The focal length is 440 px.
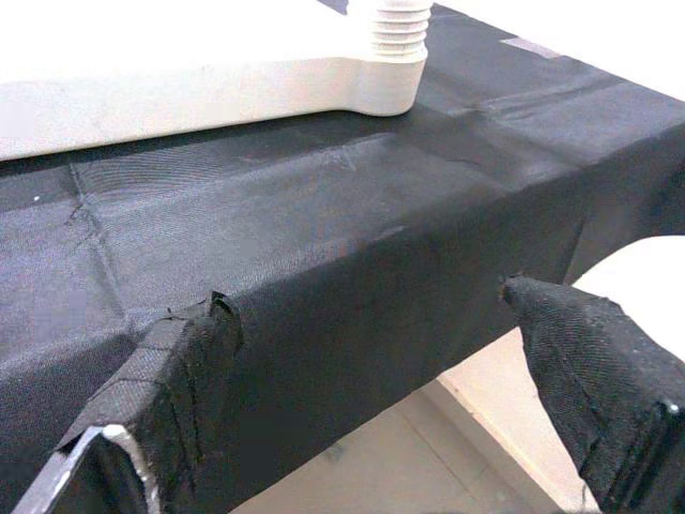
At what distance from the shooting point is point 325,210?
0.201 m

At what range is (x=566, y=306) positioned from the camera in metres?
0.081

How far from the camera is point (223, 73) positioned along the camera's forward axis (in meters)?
0.227

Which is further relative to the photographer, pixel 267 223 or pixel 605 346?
pixel 267 223

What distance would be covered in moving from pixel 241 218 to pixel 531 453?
74.5 centimetres

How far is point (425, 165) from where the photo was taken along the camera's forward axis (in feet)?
0.794

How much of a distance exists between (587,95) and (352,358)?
1.009 ft

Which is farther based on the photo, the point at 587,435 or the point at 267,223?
the point at 267,223

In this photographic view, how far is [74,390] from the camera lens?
13.5 cm

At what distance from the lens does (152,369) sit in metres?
0.069

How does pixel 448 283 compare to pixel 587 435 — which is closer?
pixel 587 435

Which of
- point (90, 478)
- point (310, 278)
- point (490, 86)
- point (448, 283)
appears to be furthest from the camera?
point (490, 86)

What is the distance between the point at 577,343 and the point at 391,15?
23.2 centimetres

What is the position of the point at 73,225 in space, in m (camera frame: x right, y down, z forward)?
(-0.112, -0.013, 0.179)

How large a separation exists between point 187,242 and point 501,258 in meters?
0.165

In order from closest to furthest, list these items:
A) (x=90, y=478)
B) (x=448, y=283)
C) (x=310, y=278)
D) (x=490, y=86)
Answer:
1. (x=90, y=478)
2. (x=310, y=278)
3. (x=448, y=283)
4. (x=490, y=86)

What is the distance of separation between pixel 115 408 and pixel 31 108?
19.0 cm

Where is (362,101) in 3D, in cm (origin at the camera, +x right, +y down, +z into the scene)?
(1.1, -9.9, 27.6)

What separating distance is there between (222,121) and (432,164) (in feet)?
0.396

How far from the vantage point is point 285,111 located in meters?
0.262

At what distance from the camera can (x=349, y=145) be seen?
0.250m

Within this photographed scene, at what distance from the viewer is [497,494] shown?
77.1 cm

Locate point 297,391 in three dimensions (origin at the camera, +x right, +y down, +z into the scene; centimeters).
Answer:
(-2.1, 5.8, 18.7)
